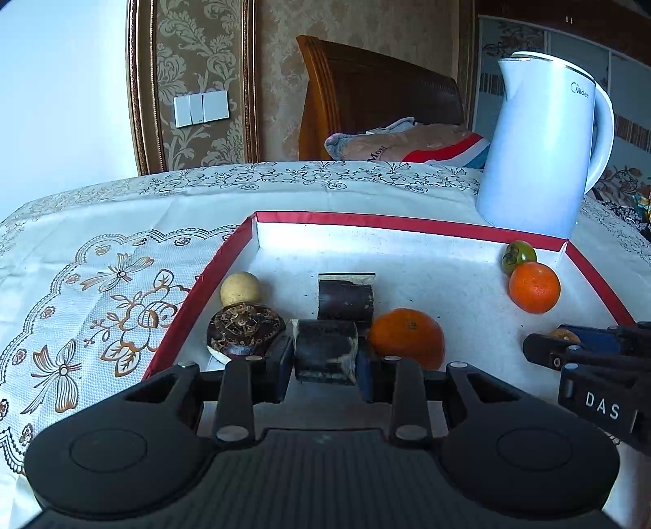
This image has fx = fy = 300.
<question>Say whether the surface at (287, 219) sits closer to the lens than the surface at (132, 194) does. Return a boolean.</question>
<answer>True</answer>
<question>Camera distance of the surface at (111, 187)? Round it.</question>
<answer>44 cm.</answer>
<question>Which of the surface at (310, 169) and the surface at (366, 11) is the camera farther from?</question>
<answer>The surface at (366, 11).</answer>
